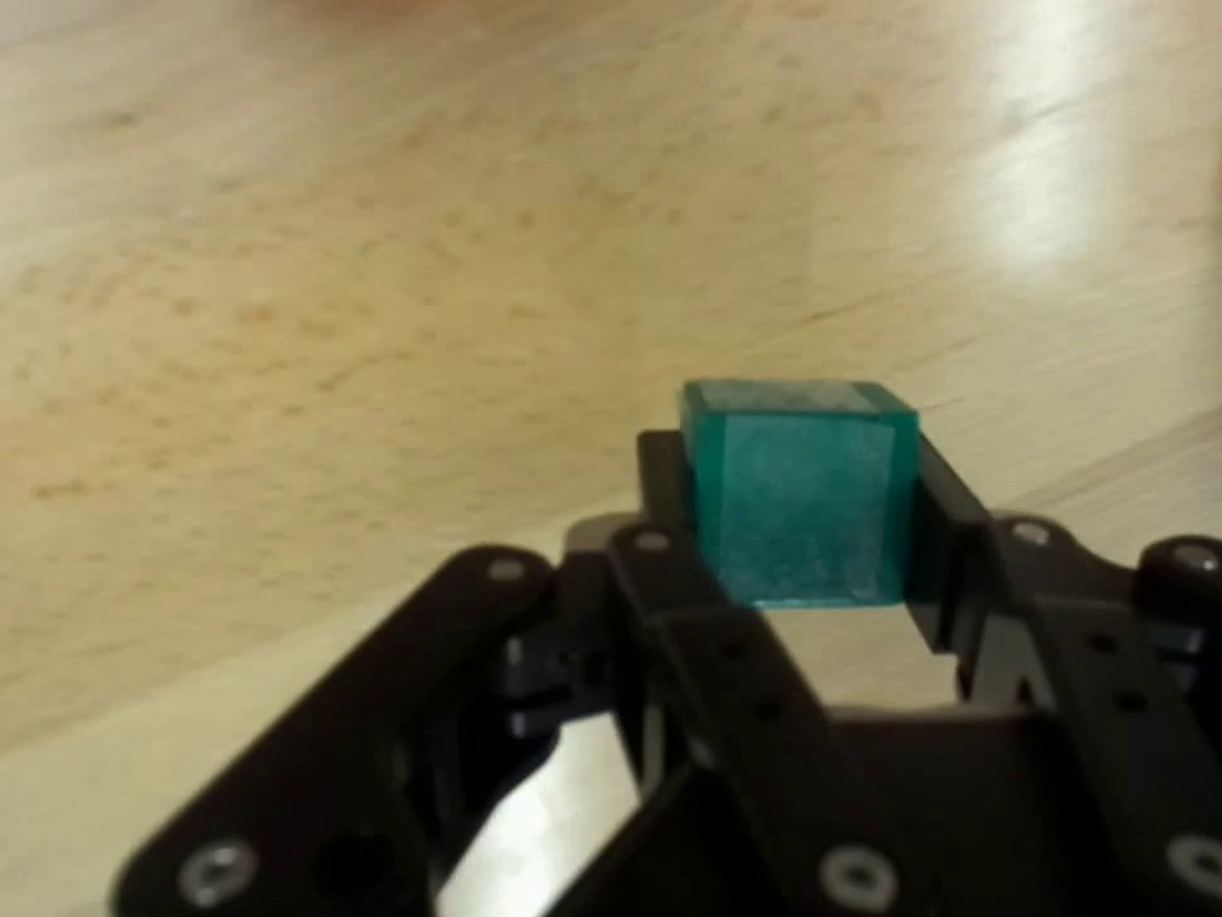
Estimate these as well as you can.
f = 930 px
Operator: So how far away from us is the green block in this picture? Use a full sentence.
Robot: The depth of the green block is 14.1 centimetres.
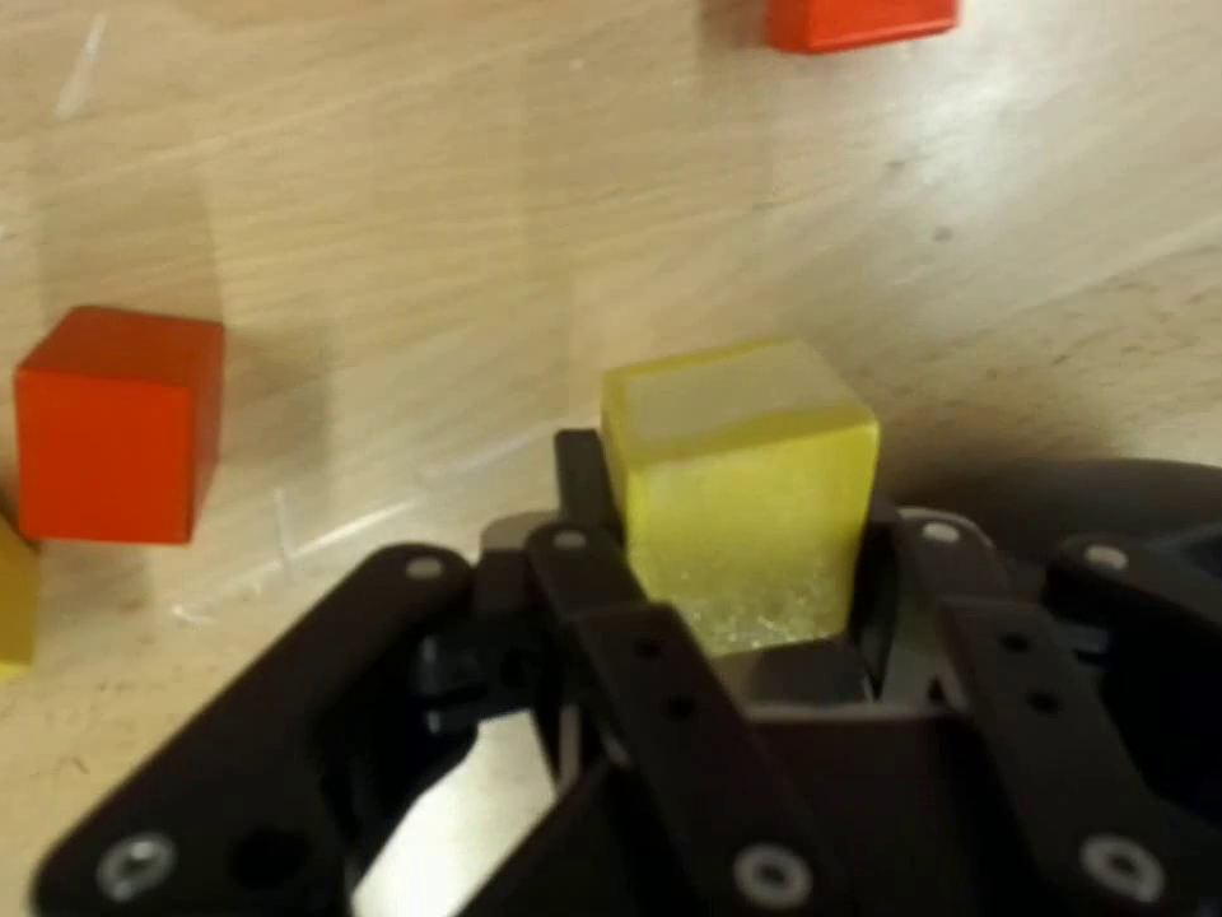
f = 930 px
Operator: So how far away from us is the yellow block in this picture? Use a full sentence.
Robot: The depth of the yellow block is 13.1 centimetres.
